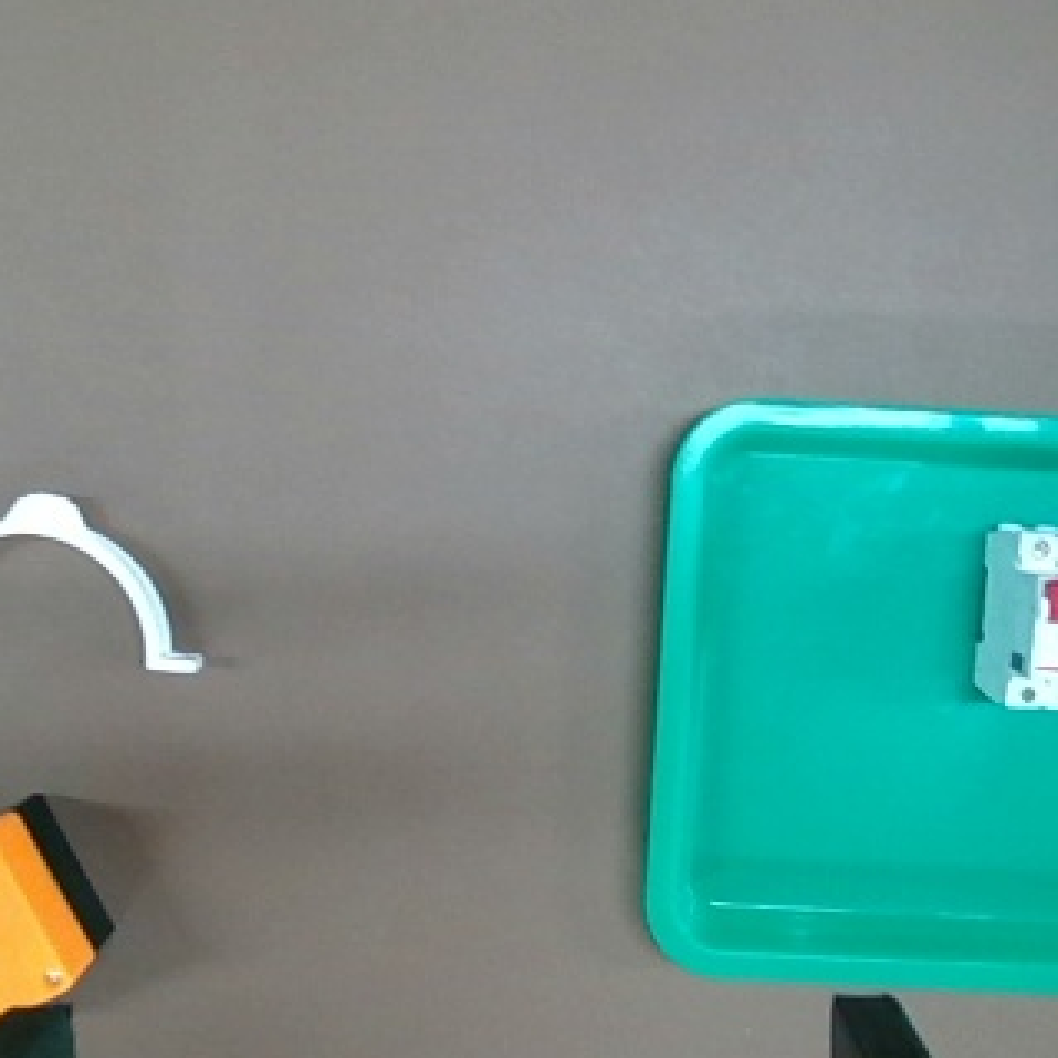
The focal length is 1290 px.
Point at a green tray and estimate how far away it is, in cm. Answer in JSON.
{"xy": [867, 824], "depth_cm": 61.0}
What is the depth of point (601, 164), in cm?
57.9
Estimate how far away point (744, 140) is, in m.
0.578
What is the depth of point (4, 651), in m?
0.598
